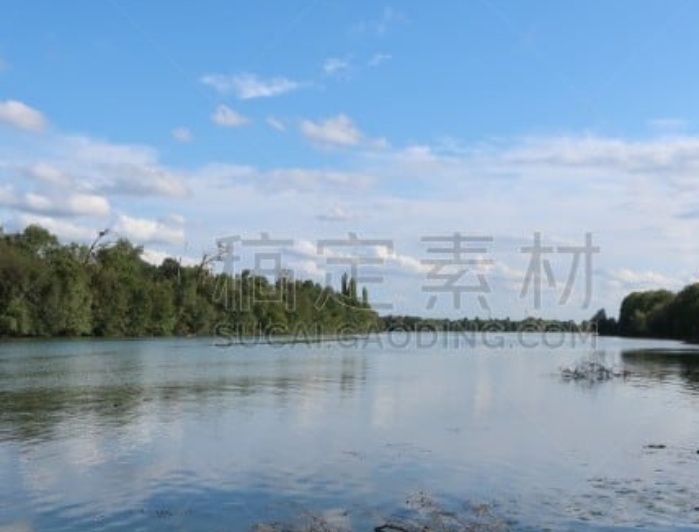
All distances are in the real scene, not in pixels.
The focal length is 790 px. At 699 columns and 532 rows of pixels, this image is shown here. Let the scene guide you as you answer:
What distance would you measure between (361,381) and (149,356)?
3635 cm

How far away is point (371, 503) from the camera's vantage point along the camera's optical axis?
17308 millimetres

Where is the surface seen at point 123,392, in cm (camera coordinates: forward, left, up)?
(4264, 1190, -677)

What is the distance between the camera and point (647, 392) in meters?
46.2

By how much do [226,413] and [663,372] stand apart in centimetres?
4347

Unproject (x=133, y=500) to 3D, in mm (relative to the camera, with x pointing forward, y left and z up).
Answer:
(17560, 4717, -5168)

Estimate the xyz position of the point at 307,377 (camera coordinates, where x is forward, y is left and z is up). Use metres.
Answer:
(53.49, 2.74, -7.62)

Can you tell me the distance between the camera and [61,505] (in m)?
17.0

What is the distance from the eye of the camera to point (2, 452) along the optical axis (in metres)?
23.1

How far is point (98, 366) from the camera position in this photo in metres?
64.0

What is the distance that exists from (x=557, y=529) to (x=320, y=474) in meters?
7.42

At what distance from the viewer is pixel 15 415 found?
31.7m

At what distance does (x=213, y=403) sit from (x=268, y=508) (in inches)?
820

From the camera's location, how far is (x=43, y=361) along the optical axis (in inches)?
2687

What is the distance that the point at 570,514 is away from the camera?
52.8ft

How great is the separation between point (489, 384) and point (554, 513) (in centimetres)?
3493

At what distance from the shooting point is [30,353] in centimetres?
8074
